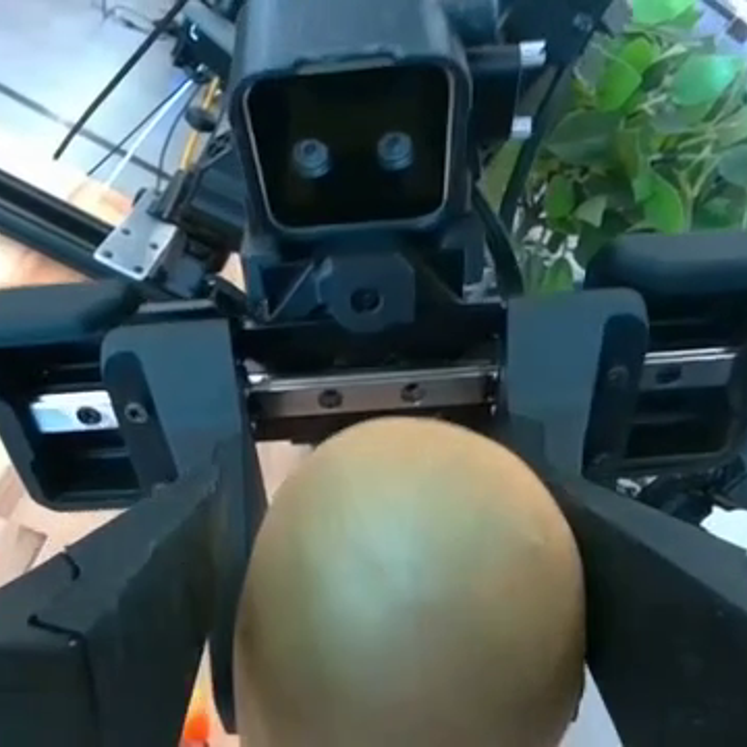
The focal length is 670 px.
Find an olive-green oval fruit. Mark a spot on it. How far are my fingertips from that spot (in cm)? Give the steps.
Where the fingertips would meet: at (385, 497), depth ≈ 11.0 cm
Olive-green oval fruit: at (411, 625), depth ≈ 7.6 cm
Forward = object depth − fingertip depth = 7.6 − 11.0 = -3.4 cm
Right of the fingertips ≈ 0.0 cm
Down from the fingertips ≈ 0.9 cm
Distance = √(forward² + right² + down²) = √((-3.4)² + 0.0² + 0.9²) = 3.5 cm
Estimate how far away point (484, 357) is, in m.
0.16
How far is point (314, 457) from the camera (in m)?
0.09
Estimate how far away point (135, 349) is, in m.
0.14
